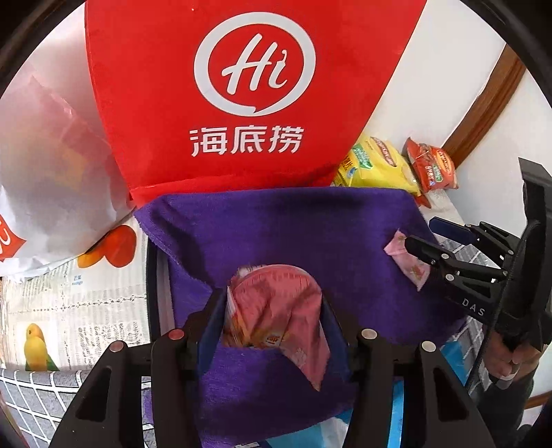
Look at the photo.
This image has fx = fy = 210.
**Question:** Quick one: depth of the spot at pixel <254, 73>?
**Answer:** Around 11.1 cm.

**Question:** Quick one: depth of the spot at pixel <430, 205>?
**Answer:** Around 33.2 cm.

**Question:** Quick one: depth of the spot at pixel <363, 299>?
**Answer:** Around 19.8 cm.

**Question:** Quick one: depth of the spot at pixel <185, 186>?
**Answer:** Around 18.2 cm.

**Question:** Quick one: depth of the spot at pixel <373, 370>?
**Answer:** Around 5.5 cm.

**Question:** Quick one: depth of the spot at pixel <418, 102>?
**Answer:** Around 27.1 cm.

